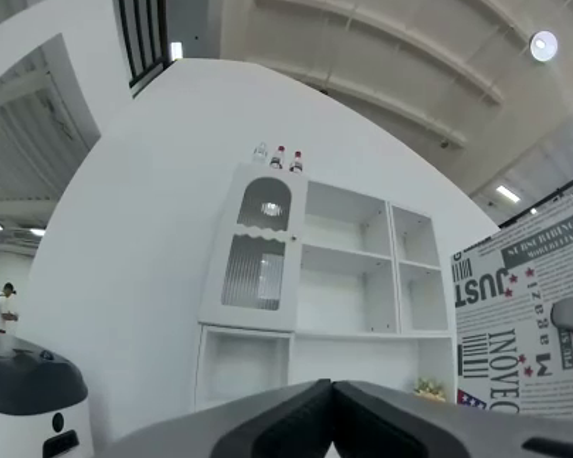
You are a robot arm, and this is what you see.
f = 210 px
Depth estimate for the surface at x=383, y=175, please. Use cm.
150.0 centimeters
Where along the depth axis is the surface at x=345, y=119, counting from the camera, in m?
1.819 meters
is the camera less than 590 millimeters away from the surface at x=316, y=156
no
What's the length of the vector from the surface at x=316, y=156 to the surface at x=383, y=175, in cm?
50.9 centimeters
